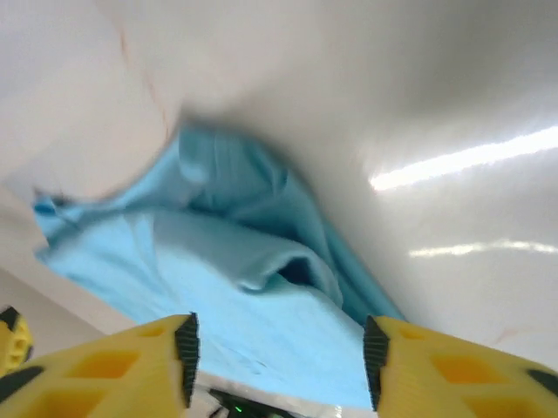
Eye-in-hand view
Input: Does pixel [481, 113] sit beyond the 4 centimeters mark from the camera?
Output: yes
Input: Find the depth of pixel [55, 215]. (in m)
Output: about 0.248 meters
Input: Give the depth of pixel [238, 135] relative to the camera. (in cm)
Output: about 12.7 centimeters
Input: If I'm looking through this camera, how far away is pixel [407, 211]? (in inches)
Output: about 4.8 inches
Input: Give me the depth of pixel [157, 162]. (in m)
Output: about 0.158 meters
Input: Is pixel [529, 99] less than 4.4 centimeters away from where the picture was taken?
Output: no
